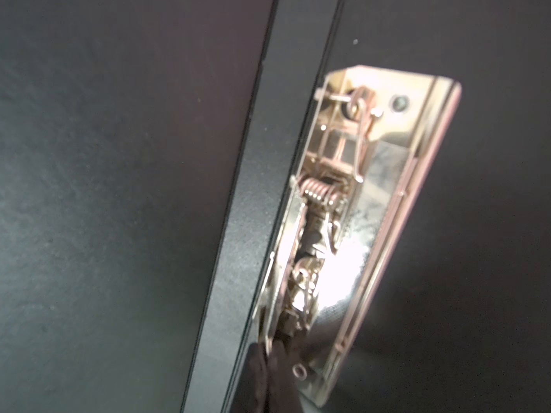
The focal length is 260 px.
Question: Would you say pixel [432, 123] sits under 0.2 m away from the camera?
Answer: Yep

Question: what is distance between pixel [432, 123] and pixel [295, 70]
Answer: 0.041 m

Question: Which one is closer to the lens, pixel [469, 364] or pixel [205, 408], in this image?
Answer: Pixel [469, 364]

Question: What's the distance from my viewpoint to pixel [440, 197]?
Answer: 0.068 m

